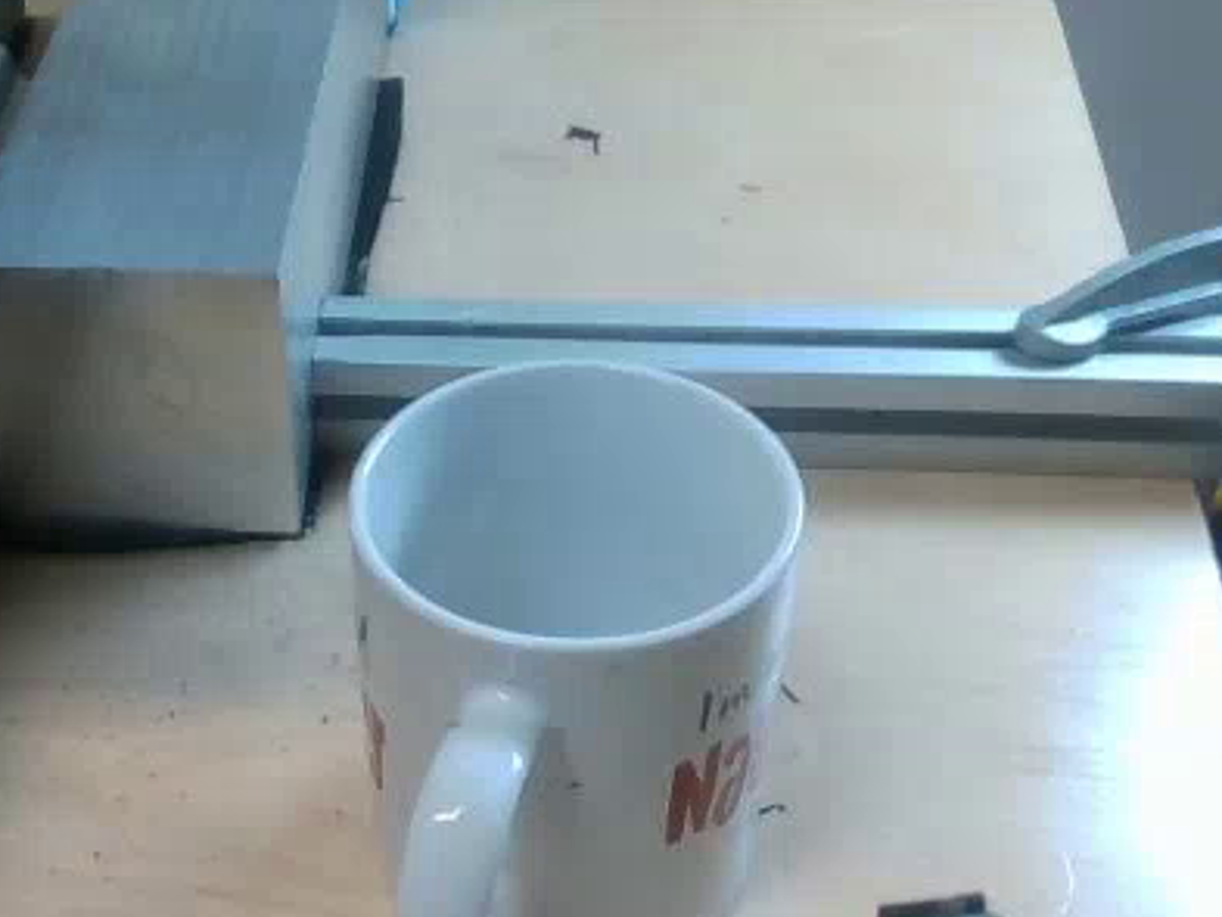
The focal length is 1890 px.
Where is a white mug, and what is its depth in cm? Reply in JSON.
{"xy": [576, 694], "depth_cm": 31.9}
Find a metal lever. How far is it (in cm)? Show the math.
Pixel: (1158, 287)
Edge pixels: (1138, 252), (1155, 331)
Span in the image = sqrt((1155 - 1138)^2 + (331 - 252)^2) = 81 px
Real span: about 2.0 cm
Depth = focal length * real span / span in the image = 1890 * 2.0 / 81 = 46.7 cm
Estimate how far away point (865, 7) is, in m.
0.66
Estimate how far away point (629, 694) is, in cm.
32.0
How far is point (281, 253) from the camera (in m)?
0.43
